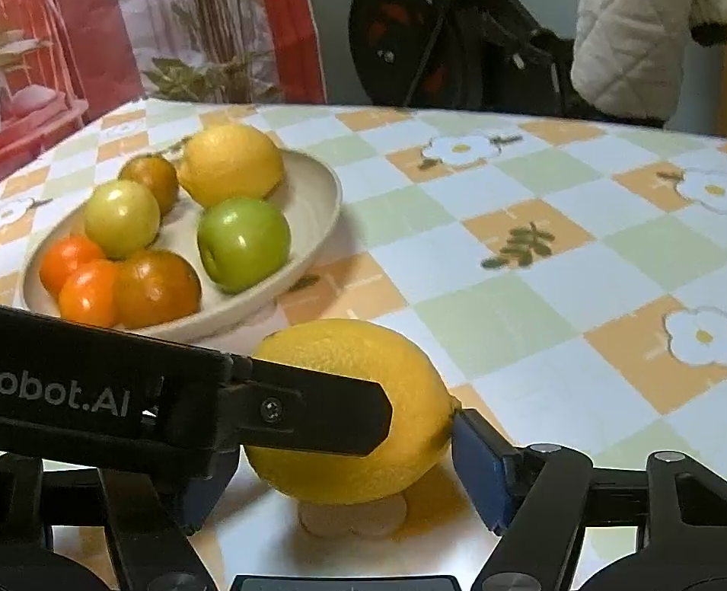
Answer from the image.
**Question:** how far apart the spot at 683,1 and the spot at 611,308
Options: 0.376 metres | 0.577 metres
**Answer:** 0.577 metres

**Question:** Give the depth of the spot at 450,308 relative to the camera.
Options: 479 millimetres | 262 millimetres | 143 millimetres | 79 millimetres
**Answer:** 262 millimetres

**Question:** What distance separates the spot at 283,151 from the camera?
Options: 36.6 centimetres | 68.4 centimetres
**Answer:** 36.6 centimetres

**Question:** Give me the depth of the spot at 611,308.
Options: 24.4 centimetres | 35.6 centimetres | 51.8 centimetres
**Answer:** 24.4 centimetres

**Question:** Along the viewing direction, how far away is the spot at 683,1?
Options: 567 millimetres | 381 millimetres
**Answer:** 567 millimetres

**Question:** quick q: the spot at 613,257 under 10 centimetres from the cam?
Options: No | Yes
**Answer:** No

